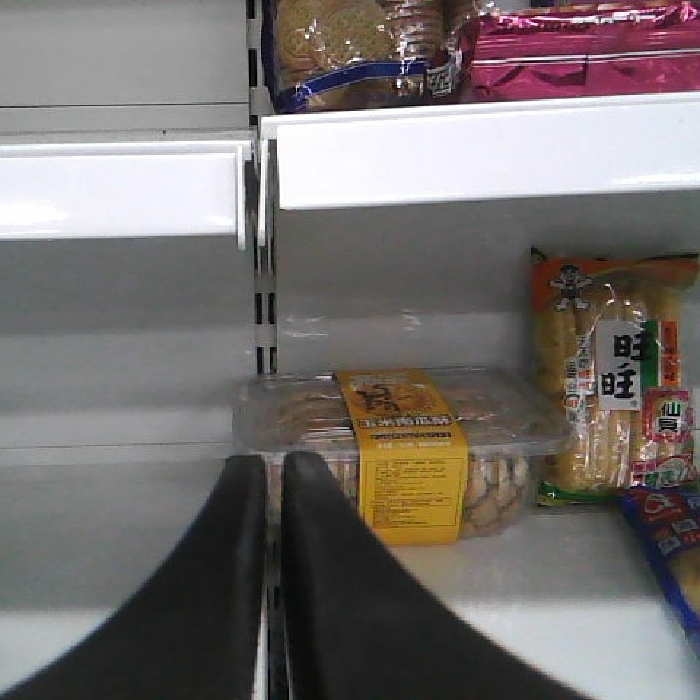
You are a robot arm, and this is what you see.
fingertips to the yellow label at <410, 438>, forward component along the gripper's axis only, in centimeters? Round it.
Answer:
about 33 cm
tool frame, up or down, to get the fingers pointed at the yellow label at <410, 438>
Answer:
down
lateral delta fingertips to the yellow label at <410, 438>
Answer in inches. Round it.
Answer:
4 in right
